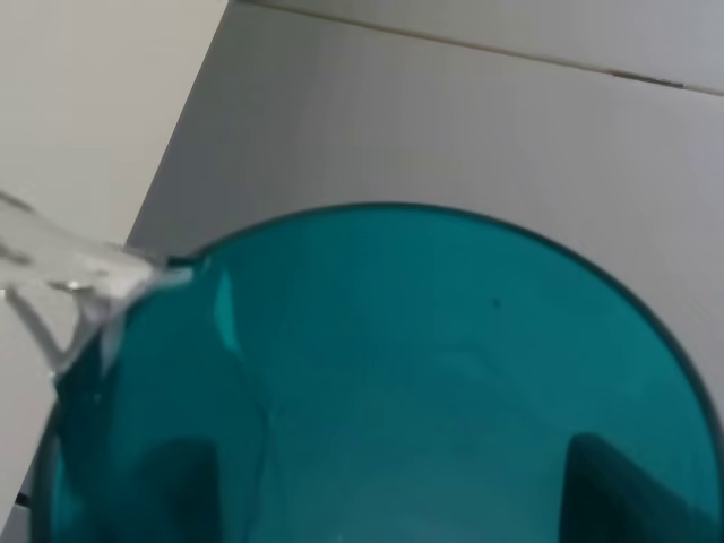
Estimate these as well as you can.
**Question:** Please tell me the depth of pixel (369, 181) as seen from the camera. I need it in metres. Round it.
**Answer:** 0.50 metres.

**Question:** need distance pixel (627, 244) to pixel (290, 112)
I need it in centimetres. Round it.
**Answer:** 26 centimetres.

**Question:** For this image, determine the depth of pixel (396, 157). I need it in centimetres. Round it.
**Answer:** 50 centimetres.

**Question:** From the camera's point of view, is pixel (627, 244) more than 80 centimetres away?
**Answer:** No.

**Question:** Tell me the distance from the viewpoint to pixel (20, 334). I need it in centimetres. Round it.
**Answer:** 30 centimetres.

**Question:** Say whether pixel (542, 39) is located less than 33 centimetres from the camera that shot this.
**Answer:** No.

